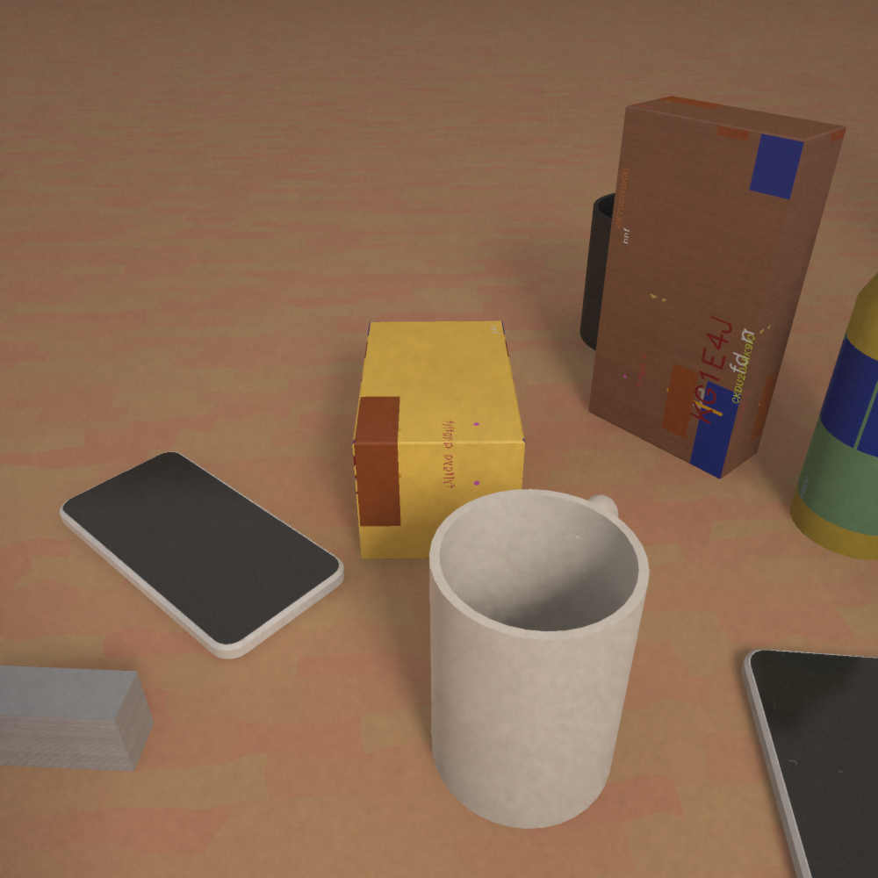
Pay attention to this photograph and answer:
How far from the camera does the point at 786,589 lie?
0.35 metres

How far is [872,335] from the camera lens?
12.72 inches

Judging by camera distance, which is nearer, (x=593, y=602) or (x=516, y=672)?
(x=516, y=672)

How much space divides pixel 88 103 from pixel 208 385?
97.6 centimetres

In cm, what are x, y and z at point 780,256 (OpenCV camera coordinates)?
(15.4, -8.2, 35.4)

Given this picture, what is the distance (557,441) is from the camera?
0.45 metres

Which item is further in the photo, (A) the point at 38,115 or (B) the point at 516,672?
(A) the point at 38,115

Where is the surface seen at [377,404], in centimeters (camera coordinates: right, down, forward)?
(-2.8, -1.6, 35.8)

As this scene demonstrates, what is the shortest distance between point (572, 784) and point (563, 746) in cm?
2.3

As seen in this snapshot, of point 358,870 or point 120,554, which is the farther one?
point 120,554

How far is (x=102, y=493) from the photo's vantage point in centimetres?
39.9

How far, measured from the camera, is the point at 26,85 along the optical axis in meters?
1.36

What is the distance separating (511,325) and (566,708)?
0.39 meters

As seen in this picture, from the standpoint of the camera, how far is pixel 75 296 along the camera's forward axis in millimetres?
622

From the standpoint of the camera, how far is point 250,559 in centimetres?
35.8

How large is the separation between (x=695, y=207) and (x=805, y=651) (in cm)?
20.5

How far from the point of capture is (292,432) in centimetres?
46.0
